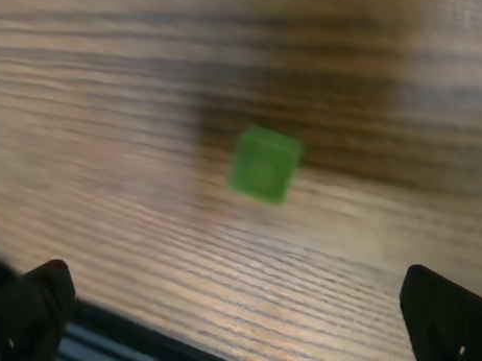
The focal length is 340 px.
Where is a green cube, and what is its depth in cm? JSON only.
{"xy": [265, 166], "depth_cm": 14.4}
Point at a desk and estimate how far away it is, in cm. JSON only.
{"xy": [446, 111], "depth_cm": 14.5}
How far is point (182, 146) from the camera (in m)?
0.180
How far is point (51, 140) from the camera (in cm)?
20.0
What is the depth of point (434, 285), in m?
0.085
